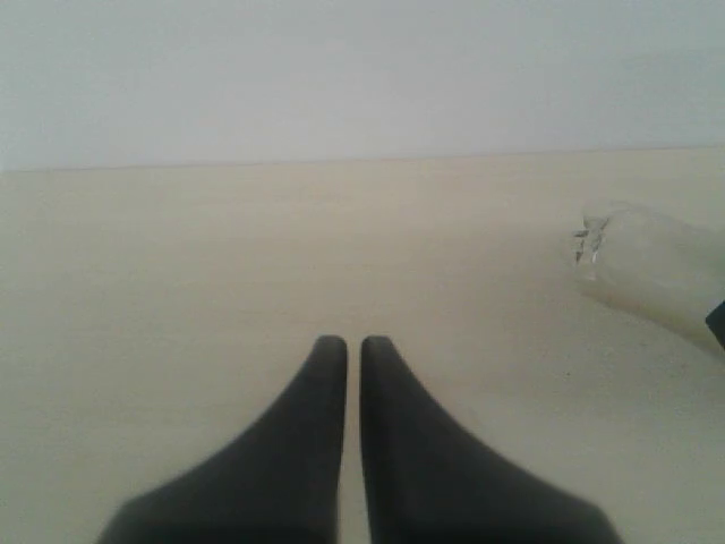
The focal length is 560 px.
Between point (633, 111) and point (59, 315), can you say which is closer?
point (59, 315)

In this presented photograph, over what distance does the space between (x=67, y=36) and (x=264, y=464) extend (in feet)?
2.102

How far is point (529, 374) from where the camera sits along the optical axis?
0.372 metres

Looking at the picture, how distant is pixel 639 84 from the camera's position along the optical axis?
2.011ft

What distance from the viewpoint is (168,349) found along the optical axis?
409 mm

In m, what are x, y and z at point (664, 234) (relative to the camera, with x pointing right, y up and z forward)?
(0.274, 0.011, 0.507)

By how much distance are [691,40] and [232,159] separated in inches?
20.29

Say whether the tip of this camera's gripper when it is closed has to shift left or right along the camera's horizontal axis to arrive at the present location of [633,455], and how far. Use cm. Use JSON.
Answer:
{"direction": "right", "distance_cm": 15.3}

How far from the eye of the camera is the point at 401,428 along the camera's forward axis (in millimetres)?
76

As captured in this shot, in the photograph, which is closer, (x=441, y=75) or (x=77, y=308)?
(x=77, y=308)

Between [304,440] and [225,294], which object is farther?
[225,294]

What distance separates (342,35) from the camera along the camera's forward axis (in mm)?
579

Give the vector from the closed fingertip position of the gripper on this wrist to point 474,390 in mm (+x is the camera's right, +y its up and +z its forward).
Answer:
(72, -61, 243)

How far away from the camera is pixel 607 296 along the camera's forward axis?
0.437m

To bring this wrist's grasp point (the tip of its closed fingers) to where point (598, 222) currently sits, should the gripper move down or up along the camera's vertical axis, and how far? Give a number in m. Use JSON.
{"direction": "up", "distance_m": 0.054}

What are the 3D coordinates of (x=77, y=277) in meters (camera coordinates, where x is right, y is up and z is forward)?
(-0.247, -0.027, 0.492)

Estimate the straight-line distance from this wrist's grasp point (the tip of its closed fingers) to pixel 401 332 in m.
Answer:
0.296

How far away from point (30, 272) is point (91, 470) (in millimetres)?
247

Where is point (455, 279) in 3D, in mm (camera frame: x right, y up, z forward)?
(80, -27, 464)

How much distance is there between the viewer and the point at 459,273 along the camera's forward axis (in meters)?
0.470

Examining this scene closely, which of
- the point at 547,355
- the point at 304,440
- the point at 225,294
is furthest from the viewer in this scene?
the point at 225,294

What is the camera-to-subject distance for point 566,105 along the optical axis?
0.627 m

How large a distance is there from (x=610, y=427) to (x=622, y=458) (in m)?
0.021

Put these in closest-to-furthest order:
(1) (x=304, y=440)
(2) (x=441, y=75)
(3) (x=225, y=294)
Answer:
(1) (x=304, y=440) → (3) (x=225, y=294) → (2) (x=441, y=75)

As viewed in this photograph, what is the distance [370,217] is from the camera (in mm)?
558

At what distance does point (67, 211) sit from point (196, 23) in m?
0.239

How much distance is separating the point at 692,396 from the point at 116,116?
2.004 feet
